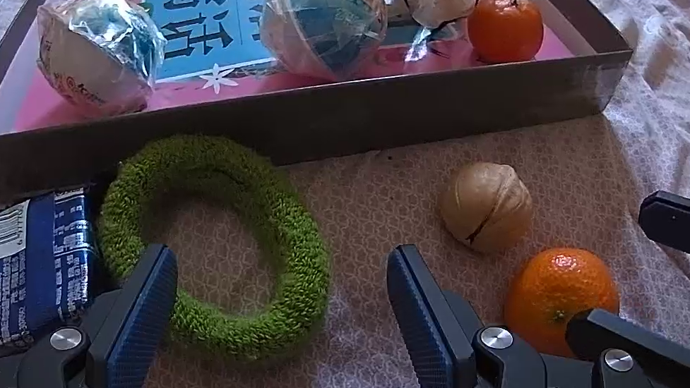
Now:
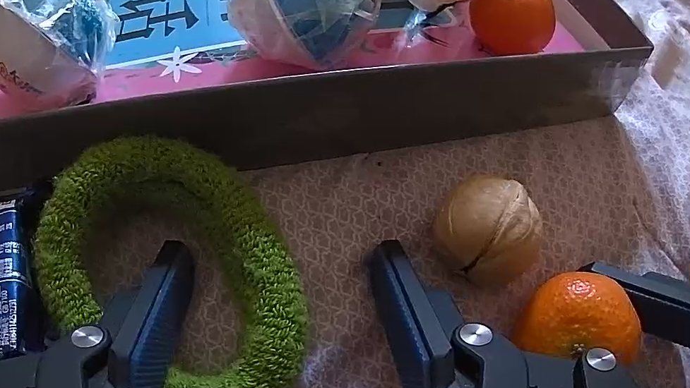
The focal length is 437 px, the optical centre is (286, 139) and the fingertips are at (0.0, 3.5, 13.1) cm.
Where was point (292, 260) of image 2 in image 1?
[317, 227]
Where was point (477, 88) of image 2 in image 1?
[473, 92]
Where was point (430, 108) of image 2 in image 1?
[431, 110]
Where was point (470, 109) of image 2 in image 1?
[467, 110]
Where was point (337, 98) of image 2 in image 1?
[353, 103]
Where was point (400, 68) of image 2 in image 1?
[407, 77]
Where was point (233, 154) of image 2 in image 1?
[267, 149]
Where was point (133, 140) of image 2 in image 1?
[185, 137]
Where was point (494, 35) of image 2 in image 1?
[488, 47]
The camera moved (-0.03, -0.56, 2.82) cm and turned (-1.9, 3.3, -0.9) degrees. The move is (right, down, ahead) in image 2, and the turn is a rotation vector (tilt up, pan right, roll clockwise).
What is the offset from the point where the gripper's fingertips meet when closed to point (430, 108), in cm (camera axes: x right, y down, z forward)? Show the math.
Same point in image 1: (431, 110)
Lens distortion: small
With the camera's turn undone = (431, 110) rotated by (1.9, -3.3, 0.9) degrees = (404, 98)
Shift in x = 404 - 430 = -26 px
Pixels from centre = 404 - 286 = 118 px
Depth = (focal length * move right - pixels from centre * move ahead) / shift = (437 * (-0.03) - 118 * 2.82) / (-26) = (-13.11 - 332.76) / (-26) = -345.87 / (-26) = 13.3 cm
Right of the camera ~ 4.6 cm
Down from the camera ~ -1.0 cm
Offset = (right, down, depth) - fingertips = (4.6, -1.0, 13.3) - (0.0, 3.5, 13.1) = (4.6, -4.5, 0.2) cm
Between the fingers? no
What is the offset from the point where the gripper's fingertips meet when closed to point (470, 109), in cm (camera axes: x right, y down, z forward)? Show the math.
Same point in image 1: (467, 110)
Lens distortion: small
With the camera's turn undone = (467, 110) rotated by (1.9, -3.3, 0.9) degrees = (439, 99)
Shift in x = 439 - 470 = -31 px
Pixels from centre = 439 - 286 = 153 px
Depth = (focal length * move right - pixels from centre * move ahead) / shift = (437 * (-0.03) - 153 * 2.82) / (-31) = (-13.11 - 431.46) / (-31) = -444.57 / (-31) = 14.3 cm
Right of the camera ~ 6.4 cm
Down from the camera ~ -1.0 cm
Offset = (right, down, depth) - fingertips = (6.4, -1.0, 14.3) - (0.0, 3.5, 13.1) = (6.4, -4.5, 1.2) cm
Between the fingers? no
